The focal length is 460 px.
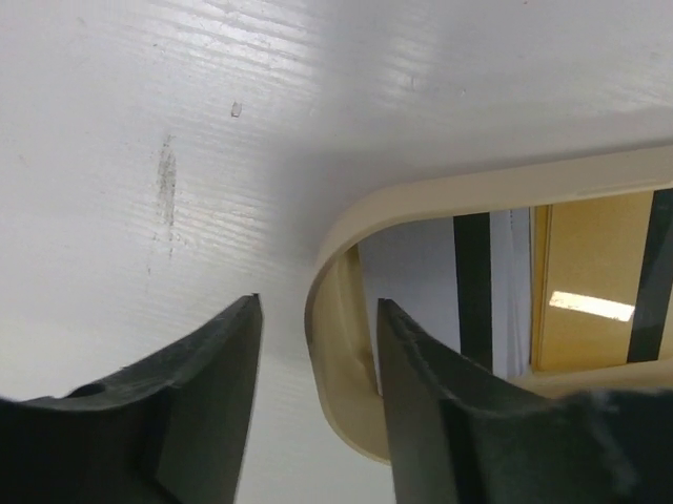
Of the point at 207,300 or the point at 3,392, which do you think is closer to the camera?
the point at 207,300

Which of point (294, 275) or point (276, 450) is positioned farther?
point (276, 450)

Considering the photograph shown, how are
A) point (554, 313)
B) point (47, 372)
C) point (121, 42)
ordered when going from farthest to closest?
point (47, 372) → point (554, 313) → point (121, 42)

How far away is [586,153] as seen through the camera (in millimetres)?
164

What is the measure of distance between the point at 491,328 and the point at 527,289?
0.021m

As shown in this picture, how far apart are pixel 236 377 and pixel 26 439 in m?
0.072

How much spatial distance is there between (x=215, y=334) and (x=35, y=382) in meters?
0.162

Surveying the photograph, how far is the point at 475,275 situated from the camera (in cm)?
17.3

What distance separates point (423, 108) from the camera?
0.159 meters

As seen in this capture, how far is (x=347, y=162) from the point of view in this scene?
168 mm

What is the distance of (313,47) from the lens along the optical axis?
153 millimetres

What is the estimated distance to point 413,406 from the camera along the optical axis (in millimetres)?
83

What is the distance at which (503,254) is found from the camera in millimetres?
170

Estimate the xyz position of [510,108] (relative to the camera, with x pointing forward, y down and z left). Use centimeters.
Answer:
(15.9, -5.0, -6.0)

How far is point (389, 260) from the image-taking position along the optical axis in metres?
0.171

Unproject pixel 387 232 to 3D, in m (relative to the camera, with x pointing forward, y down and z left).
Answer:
(0.167, -0.007, -0.019)

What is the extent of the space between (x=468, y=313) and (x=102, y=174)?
15.0 cm

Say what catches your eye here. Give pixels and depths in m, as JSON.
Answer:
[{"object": "oval tan tray", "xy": [534, 172], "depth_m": 0.159}]
